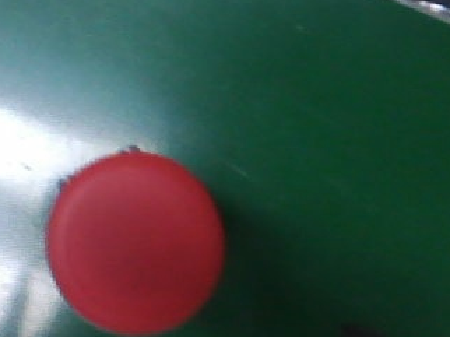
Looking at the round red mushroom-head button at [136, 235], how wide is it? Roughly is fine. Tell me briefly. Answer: I'd say 2 inches.
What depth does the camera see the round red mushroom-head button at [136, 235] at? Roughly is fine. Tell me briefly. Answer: Its depth is about 7 inches.
